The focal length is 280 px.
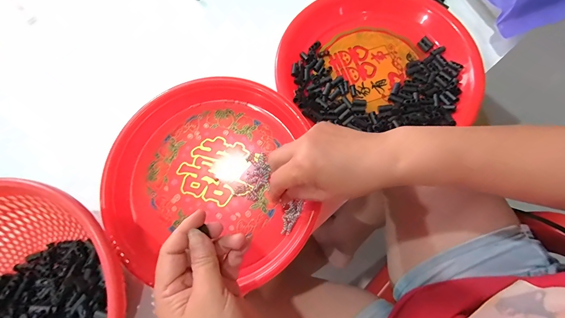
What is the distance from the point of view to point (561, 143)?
23.1 centimetres

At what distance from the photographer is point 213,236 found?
24.0 centimetres

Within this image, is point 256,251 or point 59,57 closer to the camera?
point 256,251

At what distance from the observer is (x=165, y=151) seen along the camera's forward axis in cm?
36.4

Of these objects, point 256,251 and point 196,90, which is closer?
point 256,251

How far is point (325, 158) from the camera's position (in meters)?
0.24

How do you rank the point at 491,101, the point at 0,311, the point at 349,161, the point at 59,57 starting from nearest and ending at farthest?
the point at 349,161
the point at 0,311
the point at 59,57
the point at 491,101

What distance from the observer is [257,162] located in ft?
1.14

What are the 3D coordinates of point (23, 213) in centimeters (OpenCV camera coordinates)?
(-28.5, 6.0, 31.3)

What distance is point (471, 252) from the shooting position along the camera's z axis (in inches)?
13.98

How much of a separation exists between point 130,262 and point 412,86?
1.303 feet

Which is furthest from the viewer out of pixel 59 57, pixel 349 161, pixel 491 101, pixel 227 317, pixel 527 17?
pixel 491 101

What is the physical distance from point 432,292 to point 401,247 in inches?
3.34

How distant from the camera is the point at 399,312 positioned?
33.4cm

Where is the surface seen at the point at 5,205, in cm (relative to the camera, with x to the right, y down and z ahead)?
(-29.1, 4.9, 29.8)

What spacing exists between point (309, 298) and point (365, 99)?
294 millimetres

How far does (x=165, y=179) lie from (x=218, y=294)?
19.4 centimetres

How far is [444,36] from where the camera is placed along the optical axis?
37.1 centimetres

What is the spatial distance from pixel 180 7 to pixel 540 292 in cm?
54.5

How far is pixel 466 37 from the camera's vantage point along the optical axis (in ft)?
1.18

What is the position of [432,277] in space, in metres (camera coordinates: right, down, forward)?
(0.205, 0.161, 0.376)

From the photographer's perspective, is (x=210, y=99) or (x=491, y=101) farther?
(x=491, y=101)

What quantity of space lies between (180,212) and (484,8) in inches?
19.89
